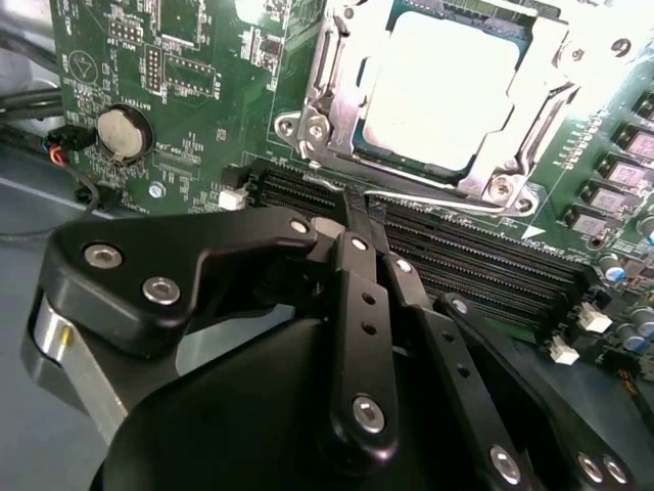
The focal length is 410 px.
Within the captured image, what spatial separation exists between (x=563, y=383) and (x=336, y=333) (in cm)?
14.4

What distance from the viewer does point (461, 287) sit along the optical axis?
0.175 metres

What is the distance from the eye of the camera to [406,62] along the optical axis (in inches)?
4.99

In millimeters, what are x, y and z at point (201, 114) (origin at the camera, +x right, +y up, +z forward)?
(-48, 51, 158)

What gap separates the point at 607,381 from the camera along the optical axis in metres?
0.179

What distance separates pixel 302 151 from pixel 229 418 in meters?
0.109

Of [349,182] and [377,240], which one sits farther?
[349,182]

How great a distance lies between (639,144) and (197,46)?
15.1cm

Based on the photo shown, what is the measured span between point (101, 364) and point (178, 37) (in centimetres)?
12.4

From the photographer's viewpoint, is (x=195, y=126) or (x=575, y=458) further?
(x=195, y=126)

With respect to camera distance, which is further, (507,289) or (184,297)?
(507,289)

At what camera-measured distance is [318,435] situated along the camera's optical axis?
62mm

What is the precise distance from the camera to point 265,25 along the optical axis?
0.136m

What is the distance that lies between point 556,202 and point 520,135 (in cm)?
3.3

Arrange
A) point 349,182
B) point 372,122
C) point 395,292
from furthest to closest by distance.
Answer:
point 349,182, point 372,122, point 395,292

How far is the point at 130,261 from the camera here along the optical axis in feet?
0.240

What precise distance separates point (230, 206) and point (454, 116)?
8.7 centimetres

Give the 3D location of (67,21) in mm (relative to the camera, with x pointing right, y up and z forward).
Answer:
(-96, 83, 150)

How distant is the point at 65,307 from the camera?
2.68 inches

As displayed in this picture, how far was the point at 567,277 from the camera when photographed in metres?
0.160

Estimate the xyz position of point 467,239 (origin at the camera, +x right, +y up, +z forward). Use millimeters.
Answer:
(57, 1, 162)

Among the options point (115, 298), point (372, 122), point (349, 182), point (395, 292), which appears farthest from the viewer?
point (349, 182)

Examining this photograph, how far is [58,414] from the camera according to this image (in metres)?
0.115
